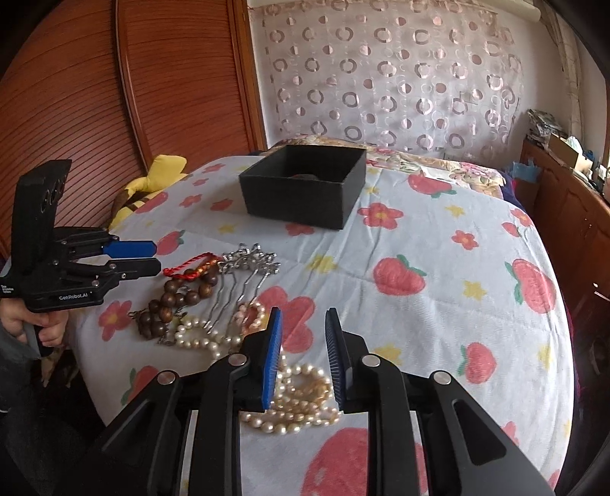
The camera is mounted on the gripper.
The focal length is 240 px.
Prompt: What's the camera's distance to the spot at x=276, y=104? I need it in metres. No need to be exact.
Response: 1.95 meters

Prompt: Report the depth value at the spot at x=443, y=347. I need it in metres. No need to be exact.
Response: 0.14 meters

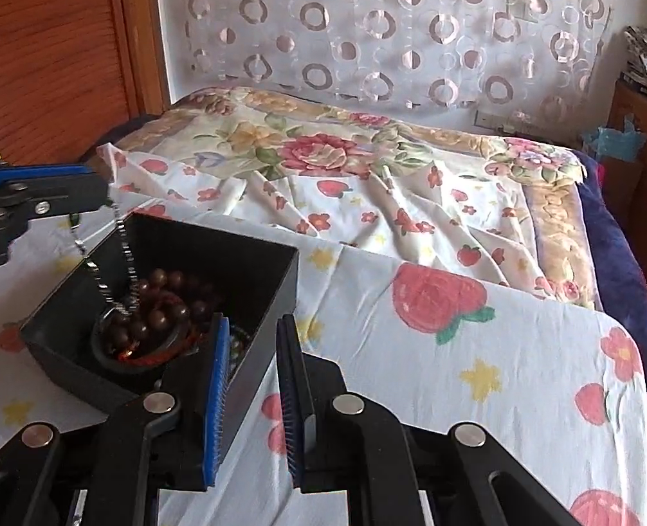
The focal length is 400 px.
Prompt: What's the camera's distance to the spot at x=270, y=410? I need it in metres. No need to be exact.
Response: 0.22 meters

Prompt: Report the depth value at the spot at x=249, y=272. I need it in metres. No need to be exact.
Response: 0.25 meters

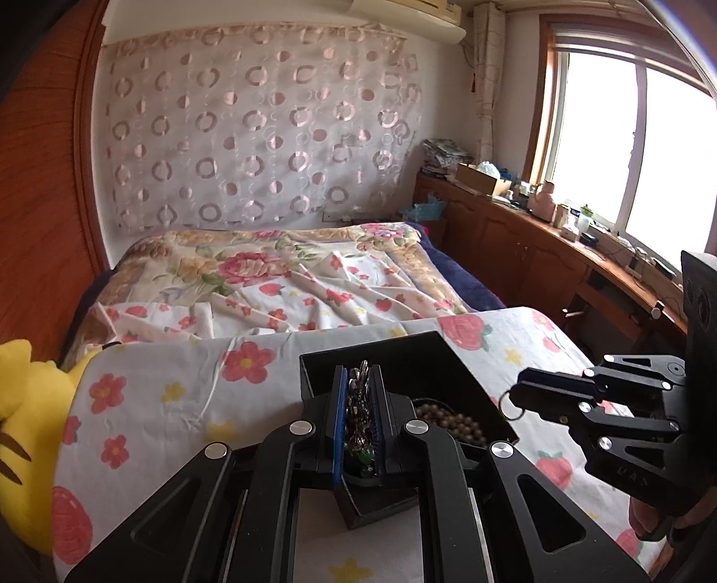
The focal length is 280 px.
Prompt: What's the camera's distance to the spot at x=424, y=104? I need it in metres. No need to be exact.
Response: 1.67 meters

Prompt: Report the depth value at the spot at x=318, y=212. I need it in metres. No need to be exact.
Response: 1.97 meters

